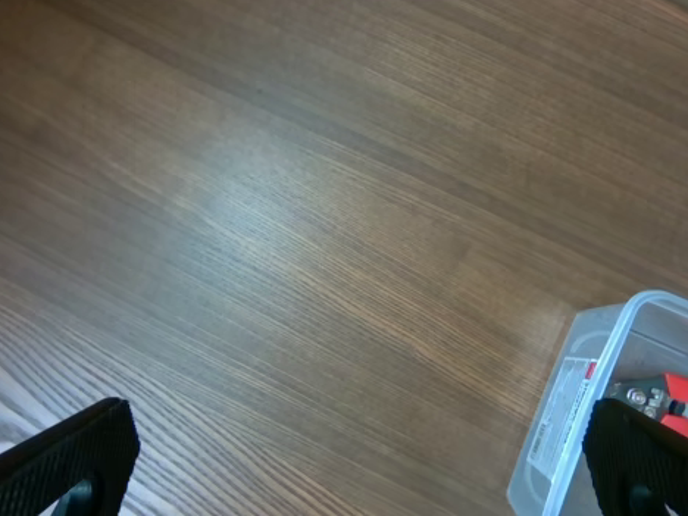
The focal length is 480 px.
Q1. How far the fingers are from the container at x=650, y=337 in cm? A rough figure will do. Answer in a sentence.
A1. Distance from the claw tips to the container is estimated at 36 centimeters.

